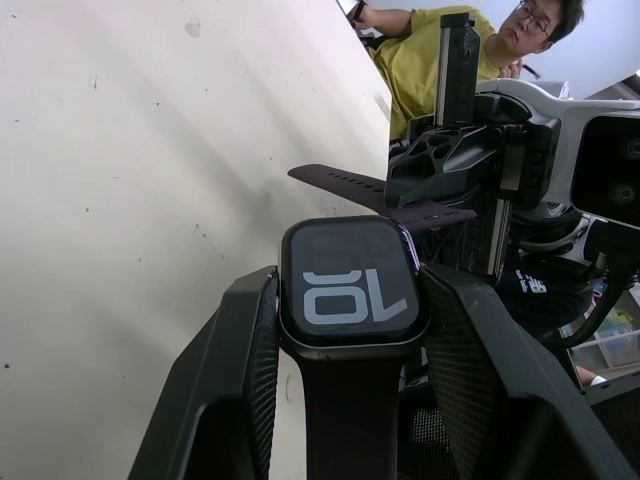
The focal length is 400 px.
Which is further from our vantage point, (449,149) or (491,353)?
(449,149)

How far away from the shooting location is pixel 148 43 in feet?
0.607

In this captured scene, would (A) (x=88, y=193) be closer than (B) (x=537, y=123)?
Yes

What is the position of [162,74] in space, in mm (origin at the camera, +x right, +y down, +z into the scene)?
(-75, -78, 185)

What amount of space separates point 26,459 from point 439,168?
0.141 meters

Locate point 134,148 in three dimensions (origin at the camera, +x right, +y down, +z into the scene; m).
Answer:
(-0.073, -0.036, 0.153)

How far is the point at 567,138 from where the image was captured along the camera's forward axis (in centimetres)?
16.3

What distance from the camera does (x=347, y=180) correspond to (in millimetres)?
188

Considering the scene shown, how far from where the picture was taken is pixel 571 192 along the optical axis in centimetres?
16.6

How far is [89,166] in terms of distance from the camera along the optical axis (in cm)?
13.3

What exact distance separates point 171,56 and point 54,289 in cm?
13.7

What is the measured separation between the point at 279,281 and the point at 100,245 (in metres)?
0.068

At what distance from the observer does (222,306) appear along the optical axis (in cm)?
7.7

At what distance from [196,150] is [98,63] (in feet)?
0.166

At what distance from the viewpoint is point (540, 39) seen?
110.9 centimetres

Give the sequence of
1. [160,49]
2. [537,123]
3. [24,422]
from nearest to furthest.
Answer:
1. [24,422]
2. [537,123]
3. [160,49]

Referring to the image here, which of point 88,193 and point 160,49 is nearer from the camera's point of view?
point 88,193

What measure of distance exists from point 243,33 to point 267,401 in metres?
0.270

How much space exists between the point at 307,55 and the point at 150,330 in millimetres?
318

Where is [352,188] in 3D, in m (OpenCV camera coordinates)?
(0.014, -0.023, 0.179)

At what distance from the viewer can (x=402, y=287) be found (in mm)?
90

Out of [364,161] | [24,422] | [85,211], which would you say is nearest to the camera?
[24,422]

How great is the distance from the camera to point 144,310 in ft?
0.422
